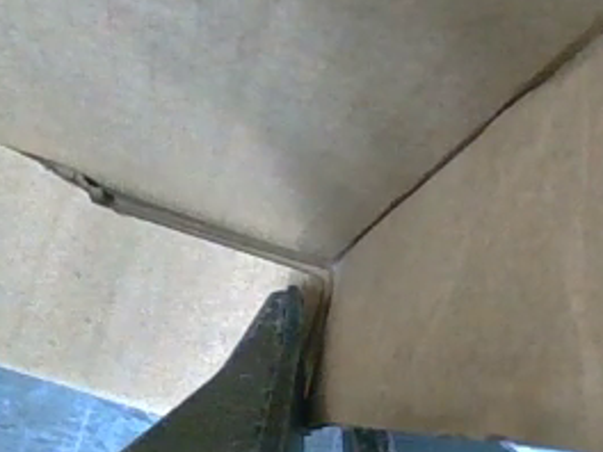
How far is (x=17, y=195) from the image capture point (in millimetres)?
154

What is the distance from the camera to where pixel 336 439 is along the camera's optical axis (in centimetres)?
16.0

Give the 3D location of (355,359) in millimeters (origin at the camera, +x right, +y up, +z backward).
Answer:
(6, -16, -118)

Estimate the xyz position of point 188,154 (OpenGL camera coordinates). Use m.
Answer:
(-0.015, 0.010, -0.132)

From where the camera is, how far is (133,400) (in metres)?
0.16

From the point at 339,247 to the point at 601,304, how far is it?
0.09 m

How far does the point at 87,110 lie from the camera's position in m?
0.13

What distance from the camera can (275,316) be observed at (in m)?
0.13

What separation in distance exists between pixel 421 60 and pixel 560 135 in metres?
0.02

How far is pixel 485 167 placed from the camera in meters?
0.09

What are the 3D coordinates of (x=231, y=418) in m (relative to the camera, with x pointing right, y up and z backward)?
(-0.007, -0.018, -0.095)

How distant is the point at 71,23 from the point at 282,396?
0.150 feet

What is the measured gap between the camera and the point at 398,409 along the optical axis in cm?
9.3

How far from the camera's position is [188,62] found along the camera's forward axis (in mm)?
106

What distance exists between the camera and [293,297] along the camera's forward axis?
0.14 m

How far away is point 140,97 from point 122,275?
0.144 feet
